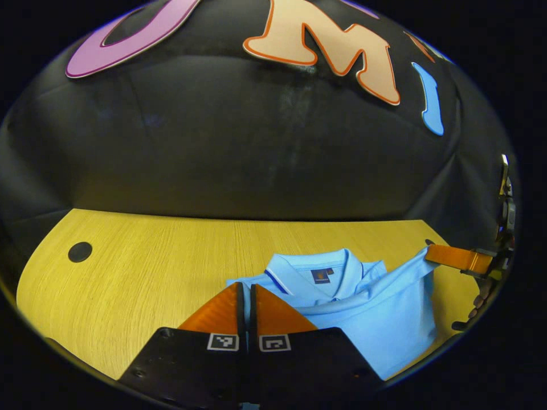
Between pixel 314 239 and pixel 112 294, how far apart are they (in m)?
0.336

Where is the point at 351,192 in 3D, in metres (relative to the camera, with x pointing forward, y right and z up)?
(0.361, 0.167, 0.029)

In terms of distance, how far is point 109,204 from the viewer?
0.241 metres

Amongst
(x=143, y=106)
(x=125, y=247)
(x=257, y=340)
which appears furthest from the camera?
(x=125, y=247)

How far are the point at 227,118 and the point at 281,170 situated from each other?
0.415ft

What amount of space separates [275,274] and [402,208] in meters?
0.457

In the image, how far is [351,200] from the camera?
0.375m

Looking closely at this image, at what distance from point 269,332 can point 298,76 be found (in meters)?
0.310

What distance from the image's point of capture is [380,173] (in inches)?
13.71

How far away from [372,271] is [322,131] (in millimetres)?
269

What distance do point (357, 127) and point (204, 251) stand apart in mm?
342

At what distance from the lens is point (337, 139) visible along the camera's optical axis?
27.6 cm

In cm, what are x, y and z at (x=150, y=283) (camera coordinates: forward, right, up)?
(16.7, -14.9, -11.2)

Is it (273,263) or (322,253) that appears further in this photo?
(322,253)

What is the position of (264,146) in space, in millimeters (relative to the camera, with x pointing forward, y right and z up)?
(258, -11, 98)

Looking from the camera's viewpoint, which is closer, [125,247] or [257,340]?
[257,340]

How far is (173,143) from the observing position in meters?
0.218

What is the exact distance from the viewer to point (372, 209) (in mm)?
417

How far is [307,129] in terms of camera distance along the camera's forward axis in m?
0.255

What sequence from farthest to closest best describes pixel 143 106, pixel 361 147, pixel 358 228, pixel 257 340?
pixel 358 228 > pixel 361 147 > pixel 143 106 > pixel 257 340

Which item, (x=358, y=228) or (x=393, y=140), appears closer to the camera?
(x=393, y=140)

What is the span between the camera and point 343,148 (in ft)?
0.953

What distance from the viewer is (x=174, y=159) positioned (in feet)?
0.763
